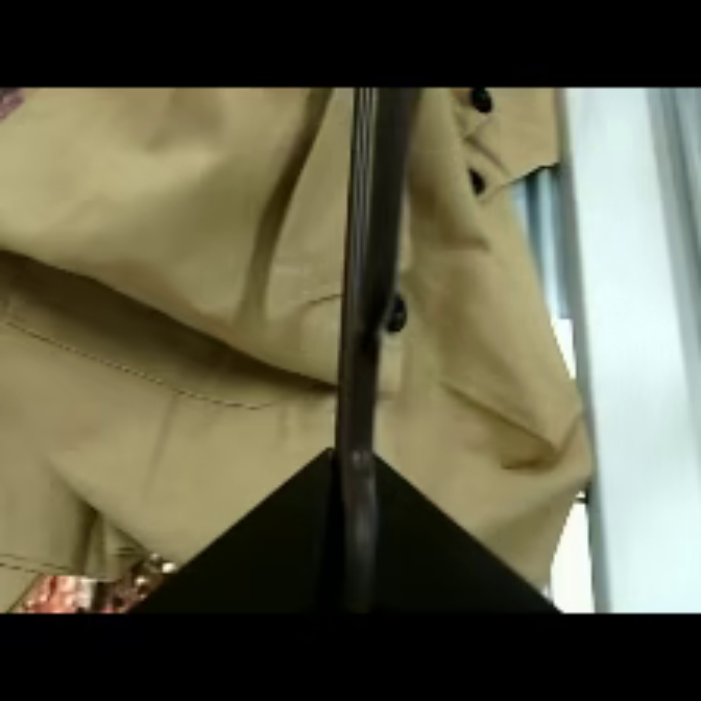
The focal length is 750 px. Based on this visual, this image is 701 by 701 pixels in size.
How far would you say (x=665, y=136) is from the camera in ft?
1.584

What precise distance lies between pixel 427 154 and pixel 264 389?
0.474 feet

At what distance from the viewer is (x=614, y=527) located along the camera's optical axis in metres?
0.382

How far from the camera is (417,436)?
1.189ft

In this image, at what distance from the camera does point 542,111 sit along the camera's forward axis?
18.13 inches

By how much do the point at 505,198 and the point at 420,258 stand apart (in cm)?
7.1

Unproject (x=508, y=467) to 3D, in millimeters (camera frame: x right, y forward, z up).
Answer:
(89, 371, -52)

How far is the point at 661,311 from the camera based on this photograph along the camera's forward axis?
0.435 meters

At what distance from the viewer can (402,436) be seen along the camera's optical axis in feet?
1.180

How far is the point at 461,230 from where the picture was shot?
38.0 centimetres

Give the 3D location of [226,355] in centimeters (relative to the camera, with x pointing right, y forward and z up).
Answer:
(-4.7, 34.9, 0.3)

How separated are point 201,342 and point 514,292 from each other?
6.21 inches

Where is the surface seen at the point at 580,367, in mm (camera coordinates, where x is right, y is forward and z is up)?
(138, 409, -3)

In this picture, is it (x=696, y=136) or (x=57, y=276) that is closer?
(x=57, y=276)

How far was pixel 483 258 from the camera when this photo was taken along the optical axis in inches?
14.90

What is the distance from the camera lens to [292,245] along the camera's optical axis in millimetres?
331

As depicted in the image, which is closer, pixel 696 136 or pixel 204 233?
pixel 204 233

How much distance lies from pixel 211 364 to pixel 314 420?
0.054m

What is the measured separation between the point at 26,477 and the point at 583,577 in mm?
263

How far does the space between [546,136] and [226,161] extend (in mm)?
230
